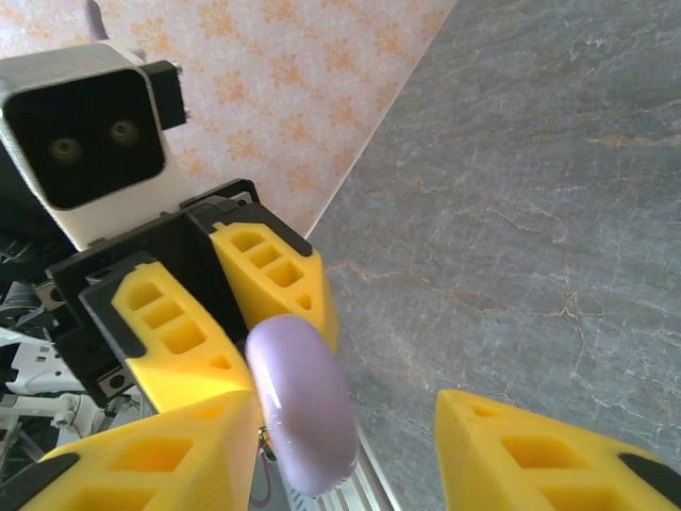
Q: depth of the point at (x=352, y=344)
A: It's roughly 54.8cm from the lens.
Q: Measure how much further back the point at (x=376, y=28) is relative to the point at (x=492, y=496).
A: The point at (x=376, y=28) is farther by 64.1cm.
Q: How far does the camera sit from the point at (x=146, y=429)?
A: Close to 7.1cm.
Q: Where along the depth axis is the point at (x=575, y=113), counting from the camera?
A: Roughly 41.6cm.
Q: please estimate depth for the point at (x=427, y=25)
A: The camera is 73.0cm from the point at (x=427, y=25).
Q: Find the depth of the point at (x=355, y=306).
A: Depth: 57.2cm.
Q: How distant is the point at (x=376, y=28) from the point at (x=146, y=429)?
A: I get 75.7cm.
